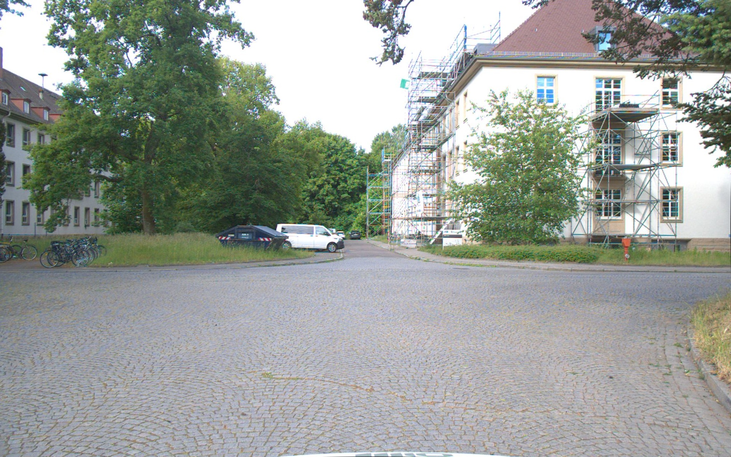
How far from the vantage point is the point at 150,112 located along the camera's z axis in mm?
42697

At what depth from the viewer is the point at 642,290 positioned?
53.6 feet

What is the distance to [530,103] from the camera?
34.9 metres

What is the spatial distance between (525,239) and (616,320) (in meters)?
24.4

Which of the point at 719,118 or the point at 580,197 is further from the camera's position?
the point at 580,197

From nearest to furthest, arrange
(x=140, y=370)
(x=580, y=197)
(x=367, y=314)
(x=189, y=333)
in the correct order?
(x=140, y=370), (x=189, y=333), (x=367, y=314), (x=580, y=197)

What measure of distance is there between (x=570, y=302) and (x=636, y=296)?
276 centimetres

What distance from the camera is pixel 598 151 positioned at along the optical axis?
3669 cm

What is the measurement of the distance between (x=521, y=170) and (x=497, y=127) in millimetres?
6008

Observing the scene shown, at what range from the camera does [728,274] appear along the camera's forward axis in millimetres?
21564

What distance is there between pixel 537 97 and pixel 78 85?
3221 centimetres

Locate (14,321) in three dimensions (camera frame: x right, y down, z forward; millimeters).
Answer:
(-6100, 1570, 10513)

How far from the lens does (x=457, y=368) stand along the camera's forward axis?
6834 mm

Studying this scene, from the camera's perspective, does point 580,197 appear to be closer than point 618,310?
No

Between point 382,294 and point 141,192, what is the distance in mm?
38287

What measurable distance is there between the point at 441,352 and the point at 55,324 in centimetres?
654

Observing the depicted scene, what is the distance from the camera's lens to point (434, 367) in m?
6.84

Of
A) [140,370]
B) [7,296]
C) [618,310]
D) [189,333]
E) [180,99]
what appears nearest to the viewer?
[140,370]

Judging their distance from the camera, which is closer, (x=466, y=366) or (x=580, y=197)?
(x=466, y=366)

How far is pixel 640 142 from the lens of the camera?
4038 centimetres

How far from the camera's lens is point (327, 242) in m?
45.7

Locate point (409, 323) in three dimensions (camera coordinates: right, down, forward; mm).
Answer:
(616, 1543, 10057)

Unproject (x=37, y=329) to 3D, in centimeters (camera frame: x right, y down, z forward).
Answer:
(-525, 157, 964)
